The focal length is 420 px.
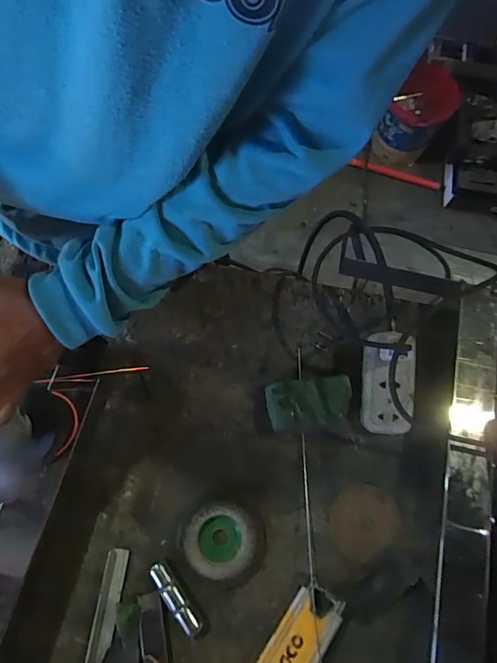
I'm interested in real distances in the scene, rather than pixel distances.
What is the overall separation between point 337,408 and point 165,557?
0.26m

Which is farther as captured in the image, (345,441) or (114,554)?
(345,441)

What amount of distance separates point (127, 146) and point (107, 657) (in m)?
0.50

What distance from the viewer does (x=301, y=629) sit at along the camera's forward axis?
0.44 m

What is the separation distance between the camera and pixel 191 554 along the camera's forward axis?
0.46 metres

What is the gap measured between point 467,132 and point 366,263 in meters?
1.33

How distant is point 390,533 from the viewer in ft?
1.59

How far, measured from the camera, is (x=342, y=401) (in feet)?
1.64

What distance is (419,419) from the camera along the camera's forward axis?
0.49 metres

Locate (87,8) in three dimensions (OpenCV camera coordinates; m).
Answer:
(-0.066, -0.133, 0.174)

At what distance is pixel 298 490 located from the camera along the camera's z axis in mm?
495

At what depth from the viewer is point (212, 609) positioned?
0.47 m

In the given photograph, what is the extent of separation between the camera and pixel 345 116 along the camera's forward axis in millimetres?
274

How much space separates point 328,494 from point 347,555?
2.59 inches

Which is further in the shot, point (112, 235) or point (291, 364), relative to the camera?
point (291, 364)

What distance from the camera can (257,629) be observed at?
45.9cm

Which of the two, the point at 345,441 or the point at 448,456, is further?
the point at 345,441

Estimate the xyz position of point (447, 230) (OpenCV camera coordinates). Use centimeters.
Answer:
(69.5, -35.4, 148.4)

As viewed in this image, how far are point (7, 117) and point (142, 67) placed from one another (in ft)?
0.32

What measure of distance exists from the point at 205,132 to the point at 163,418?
36.7cm

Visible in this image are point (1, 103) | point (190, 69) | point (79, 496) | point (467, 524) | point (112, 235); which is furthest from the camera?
point (79, 496)

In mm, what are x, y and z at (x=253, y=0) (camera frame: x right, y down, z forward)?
(2, -138, 177)

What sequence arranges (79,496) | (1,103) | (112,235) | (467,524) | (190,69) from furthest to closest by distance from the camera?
1. (79,496)
2. (467,524)
3. (112,235)
4. (1,103)
5. (190,69)
